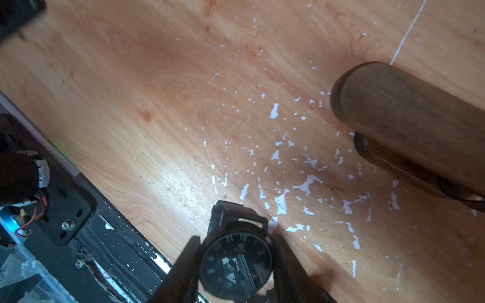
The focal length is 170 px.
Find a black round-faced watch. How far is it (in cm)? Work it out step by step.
Position in the image: (236, 264)
Endpoints: (201, 244), (272, 260)
Span in pixels = sqrt((272 - 201)**2 + (260 - 244)**2) = 73 px
Physical span ~ 3.5 cm
Depth = focal length * physical span / span in pixels = 170 * 3.5 / 73 = 8.2 cm
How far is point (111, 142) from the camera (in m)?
0.169
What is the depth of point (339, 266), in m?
0.167
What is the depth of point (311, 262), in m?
0.168
